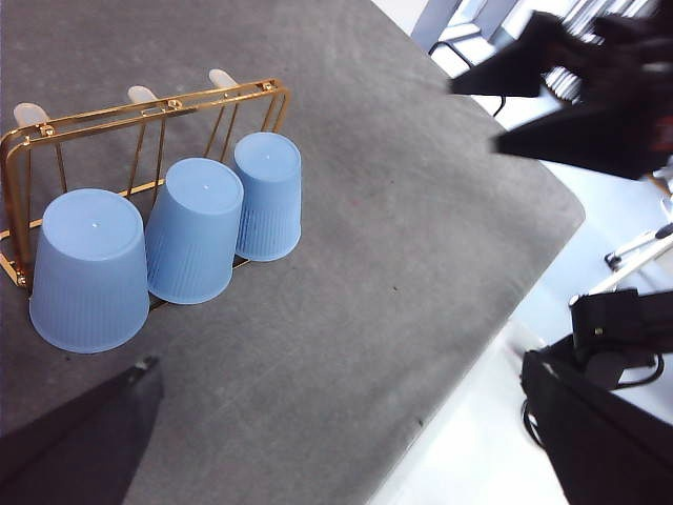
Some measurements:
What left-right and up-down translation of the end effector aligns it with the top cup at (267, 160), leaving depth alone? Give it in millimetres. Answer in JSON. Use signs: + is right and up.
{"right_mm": -67, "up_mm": 2}

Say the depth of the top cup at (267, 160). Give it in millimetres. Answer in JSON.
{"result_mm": 408}

